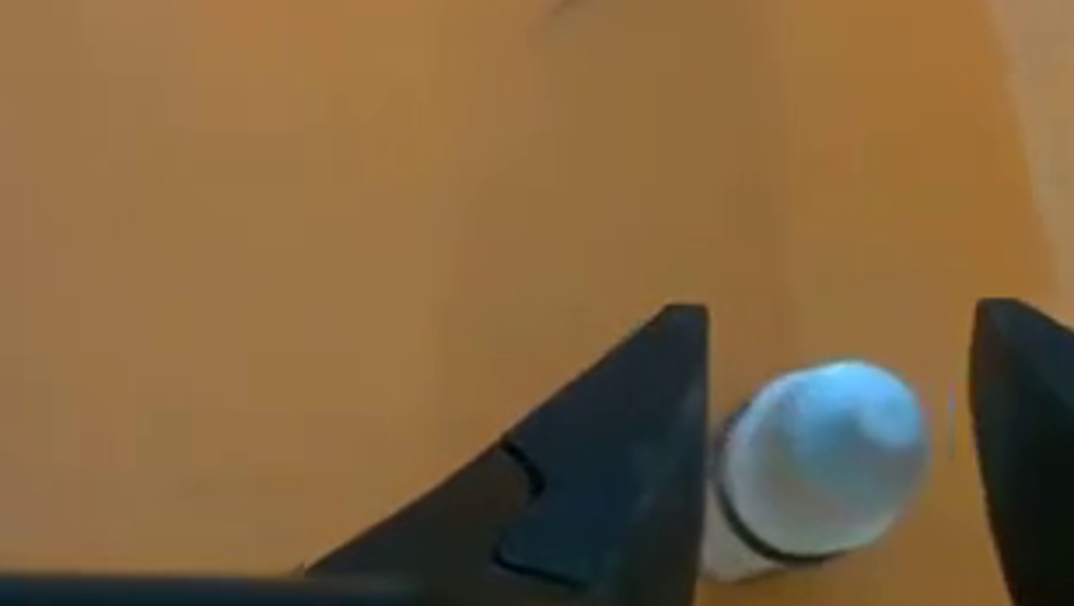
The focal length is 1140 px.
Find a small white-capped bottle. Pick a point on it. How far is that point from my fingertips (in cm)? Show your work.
Where the fingertips would meet: at (812, 355), depth ≈ 11.0 cm
Small white-capped bottle: at (809, 464), depth ≈ 10.5 cm
Forward = object depth − fingertip depth = 10.5 − 11.0 = -0.5 cm
Right of the fingertips ≈ -0.1 cm
Down from the fingertips ≈ 0.9 cm
Straight-line distance = √(forward² + right² + down²) = √((-0.5)² + (-0.1)² + 0.9²) = 1.0 cm
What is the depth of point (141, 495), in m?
0.124
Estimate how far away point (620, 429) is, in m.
0.077
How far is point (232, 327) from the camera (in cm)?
13.4
